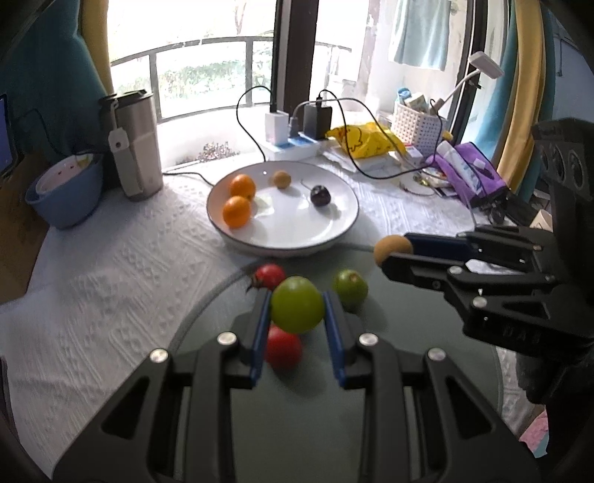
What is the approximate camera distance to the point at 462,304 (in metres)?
0.08

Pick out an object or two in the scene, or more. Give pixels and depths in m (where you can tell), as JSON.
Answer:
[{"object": "steel tumbler", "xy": [137, 141], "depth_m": 0.229}, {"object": "dark round glass board", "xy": [424, 322]}, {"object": "green fruit", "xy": [296, 310], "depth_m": 0.103}, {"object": "white plate", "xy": [297, 230], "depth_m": 0.254}, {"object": "small brown fruit", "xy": [389, 247], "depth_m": 0.141}, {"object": "blue bowl", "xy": [63, 193]}]

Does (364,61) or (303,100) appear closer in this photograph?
(303,100)

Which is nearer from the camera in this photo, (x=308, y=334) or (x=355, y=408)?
(x=355, y=408)

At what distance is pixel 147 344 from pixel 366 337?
6.91 inches

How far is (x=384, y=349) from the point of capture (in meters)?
0.07

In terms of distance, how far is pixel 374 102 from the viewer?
1833 mm

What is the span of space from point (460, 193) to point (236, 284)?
0.40m

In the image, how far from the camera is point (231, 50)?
1244mm

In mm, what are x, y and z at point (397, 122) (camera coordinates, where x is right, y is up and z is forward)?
(229, 264, 423)

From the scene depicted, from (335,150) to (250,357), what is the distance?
39.0cm

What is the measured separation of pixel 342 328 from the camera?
3.35 inches

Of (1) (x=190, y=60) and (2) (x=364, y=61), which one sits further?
(2) (x=364, y=61)

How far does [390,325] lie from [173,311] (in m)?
0.19

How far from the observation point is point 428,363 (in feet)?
0.20

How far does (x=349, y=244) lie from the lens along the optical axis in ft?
0.82

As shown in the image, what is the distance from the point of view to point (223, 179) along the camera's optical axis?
0.28 m

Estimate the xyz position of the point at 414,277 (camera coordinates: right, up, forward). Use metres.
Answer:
(0.068, -0.022, 0.116)
